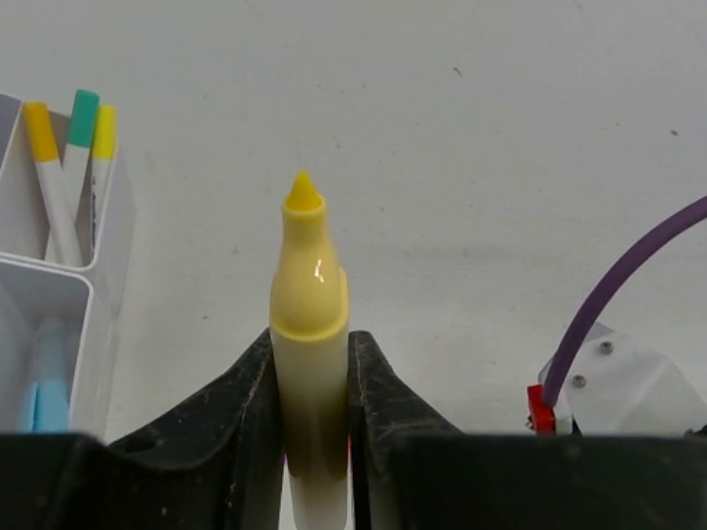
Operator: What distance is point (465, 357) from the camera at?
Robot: about 15.2 inches
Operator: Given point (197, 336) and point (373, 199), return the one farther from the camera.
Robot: point (373, 199)
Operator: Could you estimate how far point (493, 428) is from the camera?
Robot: about 14.5 inches
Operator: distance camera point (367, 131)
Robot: about 17.8 inches
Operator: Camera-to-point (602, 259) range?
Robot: about 17.4 inches
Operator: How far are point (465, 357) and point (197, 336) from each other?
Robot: about 7.0 inches
